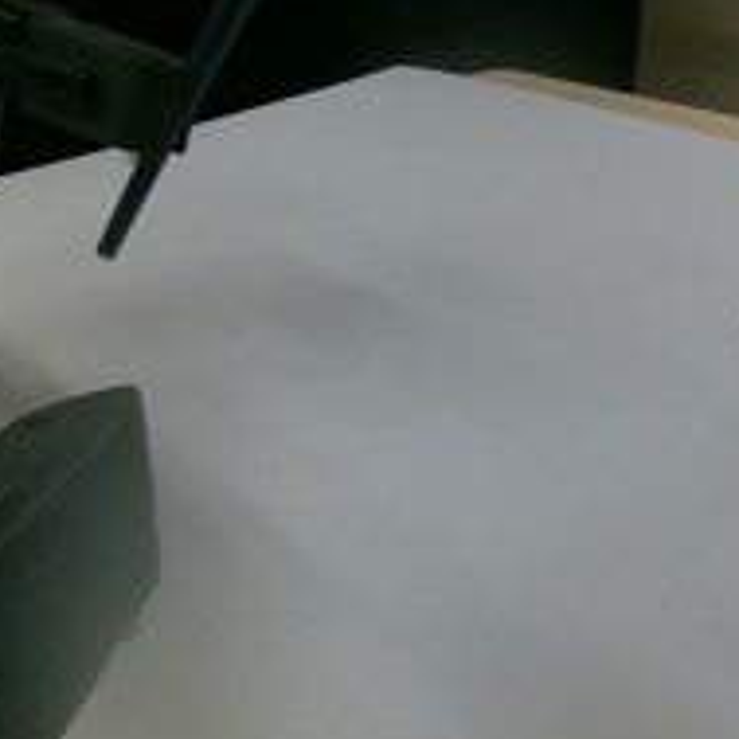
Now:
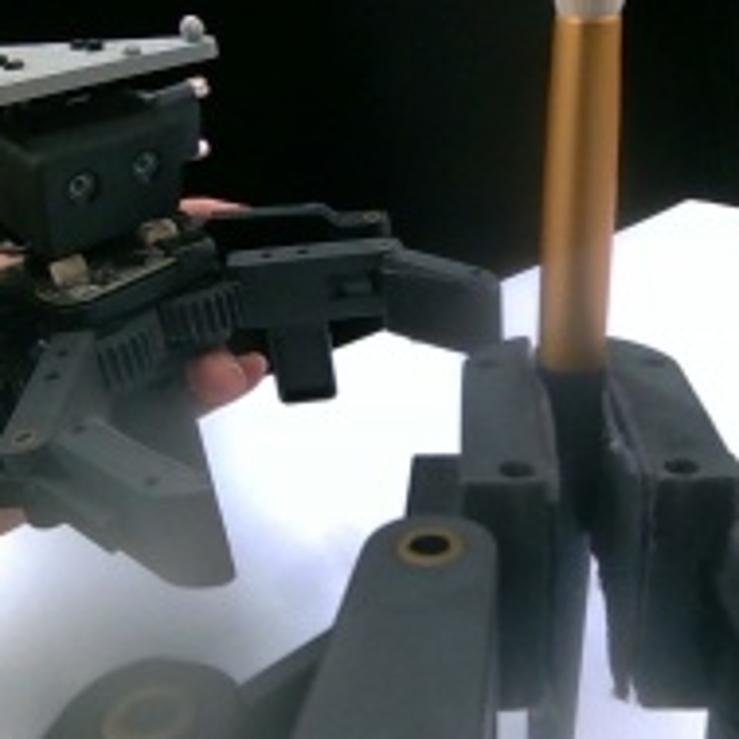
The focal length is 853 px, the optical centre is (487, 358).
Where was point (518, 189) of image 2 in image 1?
hidden
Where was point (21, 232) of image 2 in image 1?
out of view
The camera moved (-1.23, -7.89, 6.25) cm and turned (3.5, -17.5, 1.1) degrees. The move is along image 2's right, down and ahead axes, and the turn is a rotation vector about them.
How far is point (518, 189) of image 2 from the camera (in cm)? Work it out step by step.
In image 1: hidden, so can't triangulate
Depth by eye ≈ 134.4 cm
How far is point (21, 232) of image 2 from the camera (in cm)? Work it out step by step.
In image 1: out of view, so can't triangulate
Depth by eye ≈ 21.1 cm
